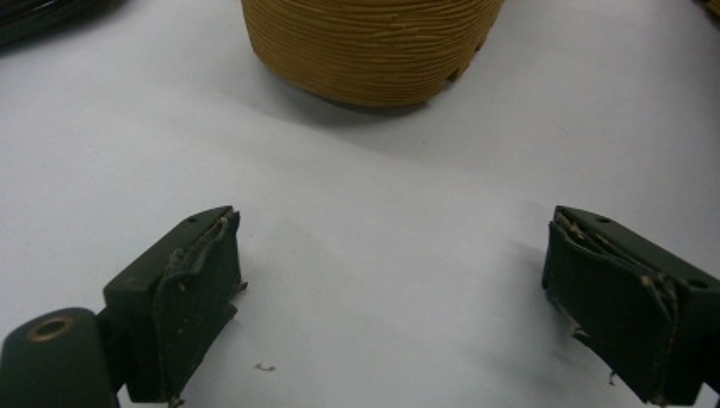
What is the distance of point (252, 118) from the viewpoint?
0.130 m

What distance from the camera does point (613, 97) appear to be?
13.5 centimetres

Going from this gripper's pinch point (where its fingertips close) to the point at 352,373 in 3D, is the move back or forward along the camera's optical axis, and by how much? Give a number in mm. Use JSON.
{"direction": "back", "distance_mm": 22}

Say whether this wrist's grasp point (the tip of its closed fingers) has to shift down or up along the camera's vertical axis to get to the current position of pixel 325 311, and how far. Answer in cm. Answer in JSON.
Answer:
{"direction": "down", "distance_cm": 2.2}

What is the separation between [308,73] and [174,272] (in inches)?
3.02

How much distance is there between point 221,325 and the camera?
0.261 feet

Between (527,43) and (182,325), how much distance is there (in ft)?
0.513

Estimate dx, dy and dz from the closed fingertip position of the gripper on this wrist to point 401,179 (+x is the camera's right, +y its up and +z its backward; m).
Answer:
(0.005, 0.014, -0.005)

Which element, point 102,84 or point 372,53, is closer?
point 372,53

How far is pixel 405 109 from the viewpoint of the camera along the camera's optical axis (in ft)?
0.432

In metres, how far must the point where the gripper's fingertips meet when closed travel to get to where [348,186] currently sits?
0.017

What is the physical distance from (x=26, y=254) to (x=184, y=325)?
0.078 m

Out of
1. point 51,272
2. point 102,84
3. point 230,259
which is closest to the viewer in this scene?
point 230,259

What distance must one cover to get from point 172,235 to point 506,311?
0.084 m

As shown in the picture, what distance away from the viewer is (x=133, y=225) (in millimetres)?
110

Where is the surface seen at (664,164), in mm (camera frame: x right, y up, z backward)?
(101, 13, -121)

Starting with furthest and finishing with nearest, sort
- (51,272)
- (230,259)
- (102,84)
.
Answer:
(102,84)
(51,272)
(230,259)

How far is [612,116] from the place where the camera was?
13.0 cm

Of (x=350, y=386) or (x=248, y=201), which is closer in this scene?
(x=350, y=386)

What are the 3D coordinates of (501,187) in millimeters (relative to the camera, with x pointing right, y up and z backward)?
(45, 5, -116)

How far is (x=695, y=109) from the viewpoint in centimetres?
13.2

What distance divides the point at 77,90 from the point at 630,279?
176 mm

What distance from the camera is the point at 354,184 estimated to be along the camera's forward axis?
11.7 centimetres

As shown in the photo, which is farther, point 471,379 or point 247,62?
point 247,62

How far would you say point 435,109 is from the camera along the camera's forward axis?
5.18 inches

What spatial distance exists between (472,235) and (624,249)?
44 mm

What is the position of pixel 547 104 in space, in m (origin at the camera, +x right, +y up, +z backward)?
(0.068, 0.036, -0.133)
